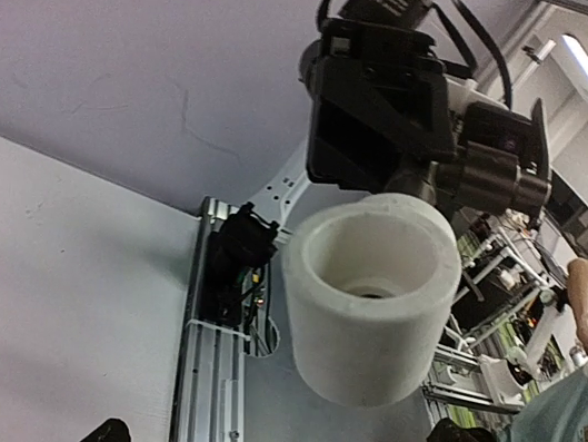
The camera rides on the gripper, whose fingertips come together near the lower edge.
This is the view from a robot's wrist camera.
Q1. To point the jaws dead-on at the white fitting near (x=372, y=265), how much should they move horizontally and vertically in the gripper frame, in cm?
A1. 2.6 cm to the right and 3.6 cm up

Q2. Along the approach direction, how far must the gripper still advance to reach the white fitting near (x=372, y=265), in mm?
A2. 33 mm

